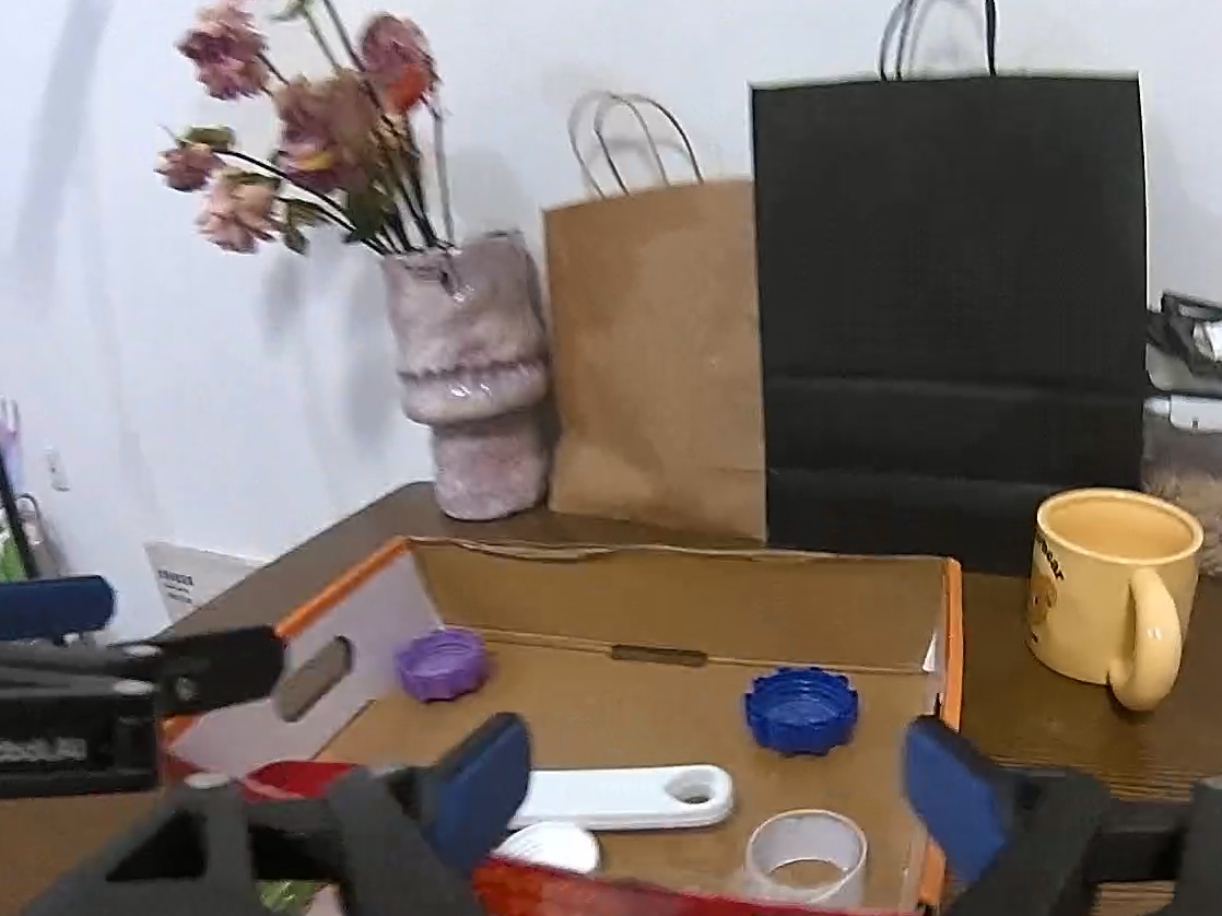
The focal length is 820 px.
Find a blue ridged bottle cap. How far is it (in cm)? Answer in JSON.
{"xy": [802, 708], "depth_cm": 37.0}
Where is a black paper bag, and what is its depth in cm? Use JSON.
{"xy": [953, 306], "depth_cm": 46.7}
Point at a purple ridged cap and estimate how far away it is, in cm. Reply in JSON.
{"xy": [438, 661], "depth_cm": 43.1}
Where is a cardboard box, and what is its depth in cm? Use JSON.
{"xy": [672, 611], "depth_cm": 44.3}
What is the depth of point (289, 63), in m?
0.672
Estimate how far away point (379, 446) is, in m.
0.849
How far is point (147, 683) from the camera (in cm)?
13.2
